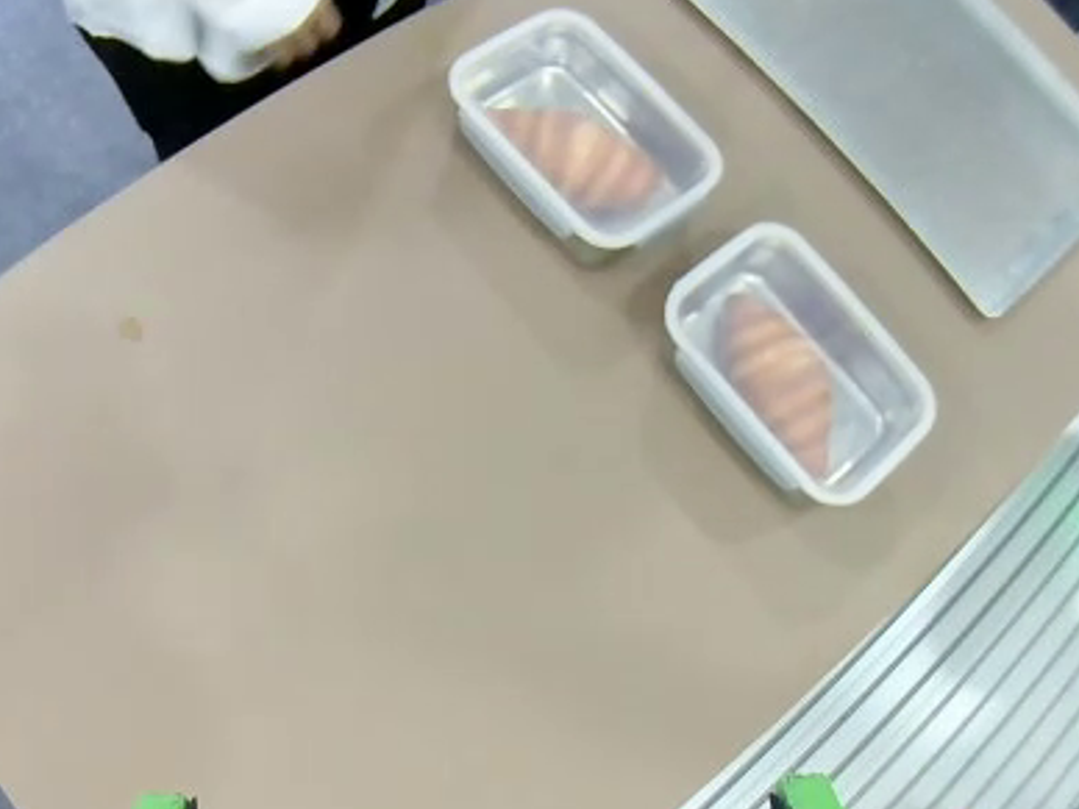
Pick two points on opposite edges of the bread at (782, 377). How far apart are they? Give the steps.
Physical size ~ 12.1 cm
Opposite edges: (723, 308), (830, 433)
Apparent size = sqrt((830 - 723)**2 + (433 - 308)**2) = 165 px
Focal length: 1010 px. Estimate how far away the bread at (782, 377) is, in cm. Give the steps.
Depth = focal length * physical size / apparent size = 1010 * 12.1 / 165 = 74.1 cm
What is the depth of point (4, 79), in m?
1.641
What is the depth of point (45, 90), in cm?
164.6
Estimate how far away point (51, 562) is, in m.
0.638
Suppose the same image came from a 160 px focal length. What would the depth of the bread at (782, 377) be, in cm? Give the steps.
Depth = focal length * physical size / apparent size = 160 * 12.1 / 165 = 11.7 cm
